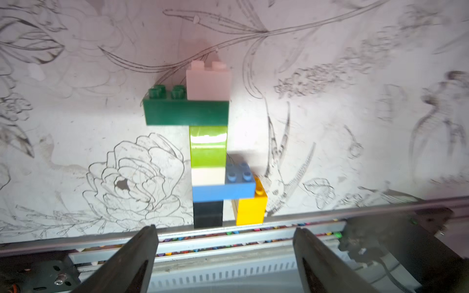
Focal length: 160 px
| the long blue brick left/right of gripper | Right |
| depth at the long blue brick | 16.6 cm |
